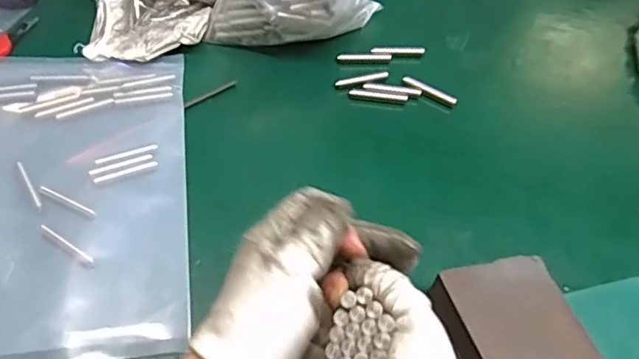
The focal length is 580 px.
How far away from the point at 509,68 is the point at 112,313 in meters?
0.406

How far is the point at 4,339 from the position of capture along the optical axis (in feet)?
1.118

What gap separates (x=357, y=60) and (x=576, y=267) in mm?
243

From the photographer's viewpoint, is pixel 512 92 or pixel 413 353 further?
pixel 512 92

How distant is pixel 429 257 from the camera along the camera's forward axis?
412 millimetres

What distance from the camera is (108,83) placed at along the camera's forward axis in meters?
0.477

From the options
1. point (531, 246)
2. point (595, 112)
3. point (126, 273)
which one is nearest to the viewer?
point (126, 273)

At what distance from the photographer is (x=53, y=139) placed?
0.438m

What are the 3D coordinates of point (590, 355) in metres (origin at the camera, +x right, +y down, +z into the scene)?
(0.154, 0.100, 0.363)

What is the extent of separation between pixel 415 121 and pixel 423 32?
12.3 centimetres

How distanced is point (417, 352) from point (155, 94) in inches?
11.82

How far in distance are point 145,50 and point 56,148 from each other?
0.117 meters

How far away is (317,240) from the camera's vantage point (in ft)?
0.977

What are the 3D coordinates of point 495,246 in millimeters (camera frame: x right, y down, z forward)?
(122, 46, 429)

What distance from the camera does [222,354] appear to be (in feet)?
0.923

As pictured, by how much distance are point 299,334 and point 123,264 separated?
0.514ft

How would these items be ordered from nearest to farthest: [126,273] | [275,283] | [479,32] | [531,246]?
[275,283], [126,273], [531,246], [479,32]

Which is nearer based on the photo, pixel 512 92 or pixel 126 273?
pixel 126 273

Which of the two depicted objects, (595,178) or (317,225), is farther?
(595,178)

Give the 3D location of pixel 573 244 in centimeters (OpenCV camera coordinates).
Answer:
(17.7, 4.5, 43.9)

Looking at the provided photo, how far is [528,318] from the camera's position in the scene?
36.6 centimetres

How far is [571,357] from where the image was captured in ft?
1.180

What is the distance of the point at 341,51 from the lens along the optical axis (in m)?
0.541
